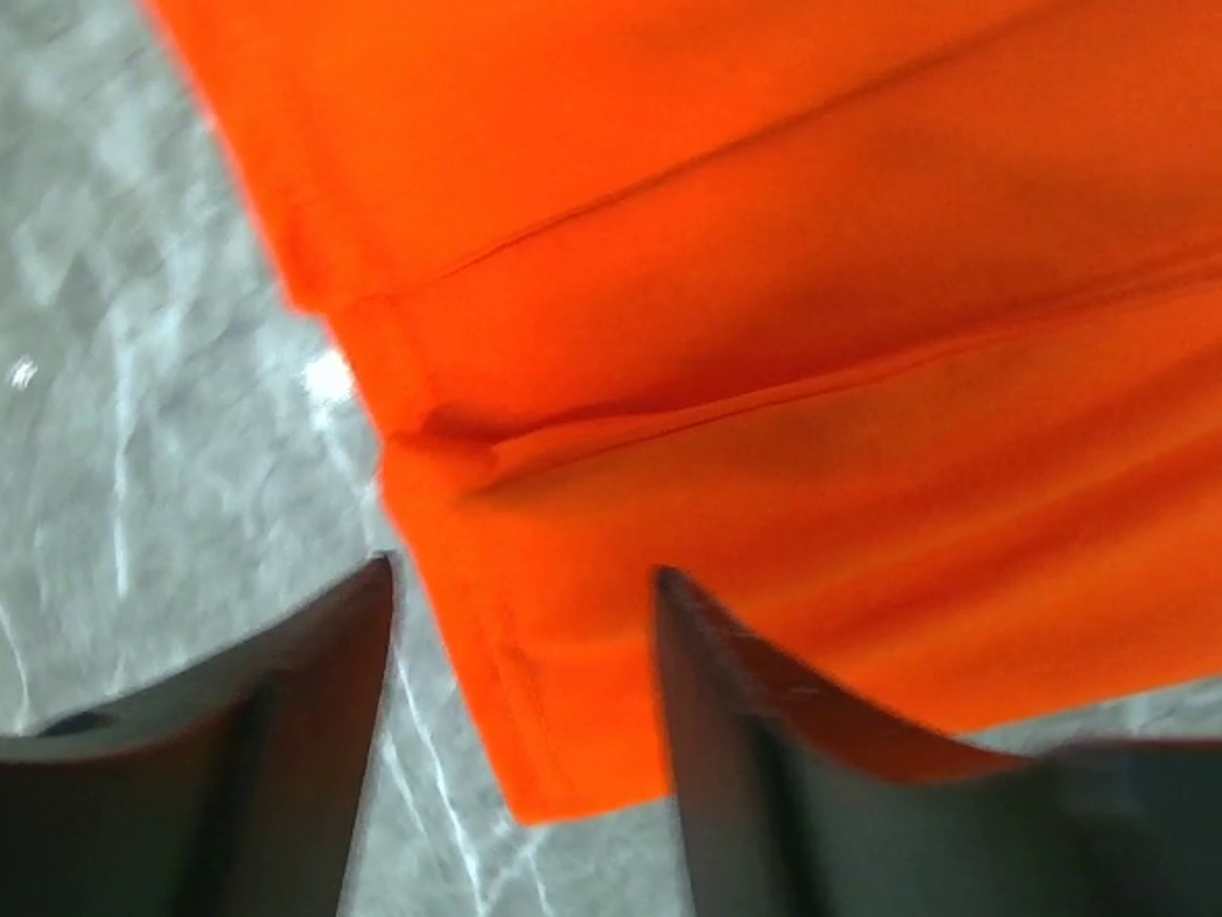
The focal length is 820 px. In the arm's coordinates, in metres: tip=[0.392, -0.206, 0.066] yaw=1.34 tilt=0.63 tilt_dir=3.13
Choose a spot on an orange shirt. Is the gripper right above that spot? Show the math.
Orange shirt: pixel (803, 293)
Going straight down, the gripper lands at: (560, 512)
Gap right in the picture ~ 0.051 m
Gap up in the picture ~ 0.051 m
Picture right, in the arm's axes = (cos(yaw), sin(yaw)) = (cos(1.34), sin(1.34)) = (0.229, 0.973)
Picture up, in the arm's axes = (-sin(yaw), cos(yaw)) = (-0.973, 0.229)
Move = gap right * picture right + gap up * picture up = 0.051 * (0.229, 0.973) + 0.051 * (-0.973, 0.229) = (-0.038, 0.061) m
New position = tip + move = (0.392, -0.206) + (-0.038, 0.061) = (0.354, -0.145) m
Distance to move = sqrt((-0.038)**2 + 0.061**2) = 0.072 m
Lined up (within 0.02 m)? 0.072 >= 0.02, so no
